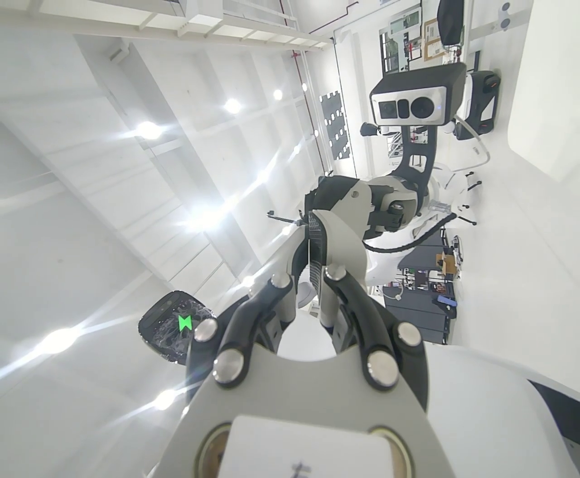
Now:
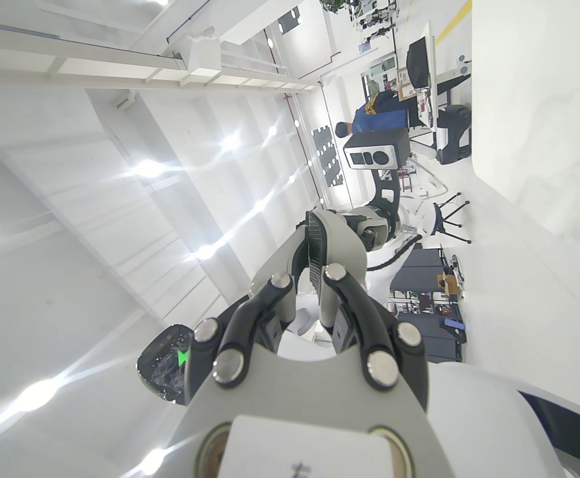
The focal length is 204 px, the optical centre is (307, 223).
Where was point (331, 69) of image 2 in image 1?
[346, 22]
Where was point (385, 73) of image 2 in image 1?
[406, 31]
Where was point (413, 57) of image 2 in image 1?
[445, 5]
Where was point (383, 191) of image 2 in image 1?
[412, 157]
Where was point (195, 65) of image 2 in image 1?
[194, 11]
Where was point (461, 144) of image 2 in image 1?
[483, 117]
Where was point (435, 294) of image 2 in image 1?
[431, 272]
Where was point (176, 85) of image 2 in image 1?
[173, 35]
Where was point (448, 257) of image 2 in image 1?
[450, 238]
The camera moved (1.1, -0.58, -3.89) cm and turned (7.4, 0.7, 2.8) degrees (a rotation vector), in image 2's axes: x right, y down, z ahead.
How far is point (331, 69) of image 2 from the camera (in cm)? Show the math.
In image 1: (346, 22)
Lens distortion: small
Without the rotation = (346, 22) rotated by (-7.4, -0.7, -2.8) degrees = (331, 67)
Shift in y = 67 - 69 = -2 px, too small to triangulate
Depth by eye ~ 612.7 cm
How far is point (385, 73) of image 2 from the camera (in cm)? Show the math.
In image 1: (406, 31)
Lens distortion: small
Without the rotation = (406, 31) rotated by (-7.4, -0.7, -2.8) degrees = (385, 72)
Shift in y = 72 - 73 = -1 px, too small to triangulate
Depth by eye ~ 579.9 cm
